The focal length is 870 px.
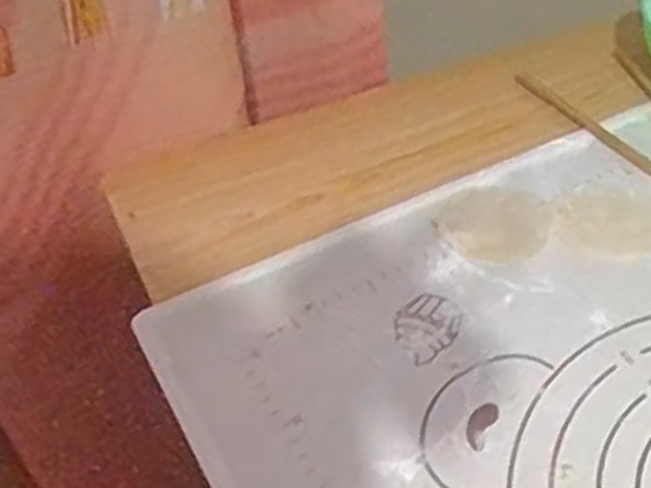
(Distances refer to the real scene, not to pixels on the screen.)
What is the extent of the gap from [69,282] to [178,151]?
11.0 centimetres

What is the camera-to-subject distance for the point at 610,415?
0.405m

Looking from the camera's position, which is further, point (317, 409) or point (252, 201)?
point (252, 201)

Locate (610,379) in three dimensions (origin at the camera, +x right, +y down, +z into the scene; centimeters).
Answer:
(14.1, 6.8, 41.9)

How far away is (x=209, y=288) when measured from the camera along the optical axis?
19.50 inches

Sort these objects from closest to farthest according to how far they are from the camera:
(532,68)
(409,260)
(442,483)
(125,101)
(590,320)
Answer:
1. (442,483)
2. (590,320)
3. (409,260)
4. (125,101)
5. (532,68)

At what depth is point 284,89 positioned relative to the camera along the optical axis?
0.696m

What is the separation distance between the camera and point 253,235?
20.56 inches

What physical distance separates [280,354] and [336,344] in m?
0.028

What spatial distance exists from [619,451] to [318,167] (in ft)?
0.855

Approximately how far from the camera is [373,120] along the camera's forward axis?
1.937 ft

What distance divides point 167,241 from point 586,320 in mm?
241

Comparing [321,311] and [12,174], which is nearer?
[321,311]

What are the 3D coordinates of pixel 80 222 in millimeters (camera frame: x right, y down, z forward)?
(-145, -14, 572)

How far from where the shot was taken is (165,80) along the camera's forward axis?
1.832ft

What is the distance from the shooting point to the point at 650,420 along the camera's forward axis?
0.400 meters

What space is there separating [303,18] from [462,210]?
228mm

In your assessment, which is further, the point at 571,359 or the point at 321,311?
the point at 321,311

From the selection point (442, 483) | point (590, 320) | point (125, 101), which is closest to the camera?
point (442, 483)

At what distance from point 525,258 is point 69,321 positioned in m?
0.309

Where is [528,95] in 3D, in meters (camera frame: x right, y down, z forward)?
(0.142, -0.105, 0.603)

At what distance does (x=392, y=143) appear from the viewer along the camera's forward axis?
0.572 m

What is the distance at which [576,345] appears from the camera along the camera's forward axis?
436 mm
